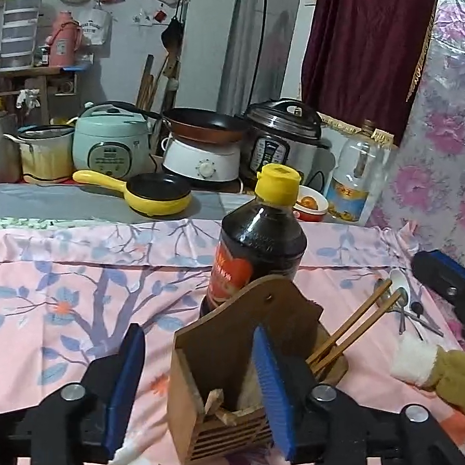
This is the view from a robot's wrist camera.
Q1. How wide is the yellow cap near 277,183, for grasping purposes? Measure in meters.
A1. 0.033 m

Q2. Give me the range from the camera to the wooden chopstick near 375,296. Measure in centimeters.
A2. 24.3 cm

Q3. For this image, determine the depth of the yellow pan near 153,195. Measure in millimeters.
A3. 677 mm

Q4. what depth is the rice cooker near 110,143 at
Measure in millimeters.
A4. 754 mm

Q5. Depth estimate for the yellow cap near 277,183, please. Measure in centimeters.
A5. 23.3 cm

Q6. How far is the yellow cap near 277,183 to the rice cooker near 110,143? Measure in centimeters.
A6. 63.5 cm

